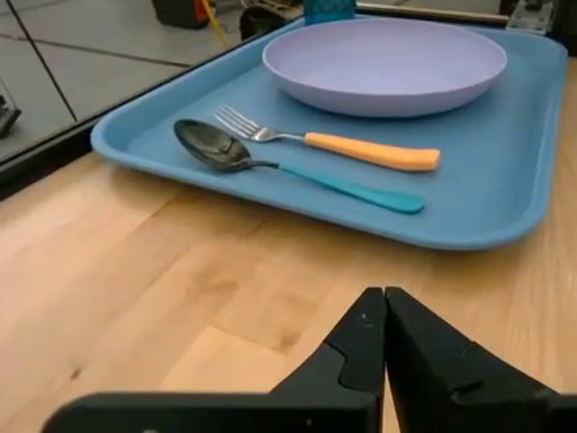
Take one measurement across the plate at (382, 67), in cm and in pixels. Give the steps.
Physical span ≈ 23.6 cm
Opposite edges: (267, 68), (504, 68)
Span in the image = 504 − 267 = 237 px
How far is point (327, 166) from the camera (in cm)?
34.1
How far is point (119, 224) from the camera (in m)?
0.289
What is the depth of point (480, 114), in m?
0.409
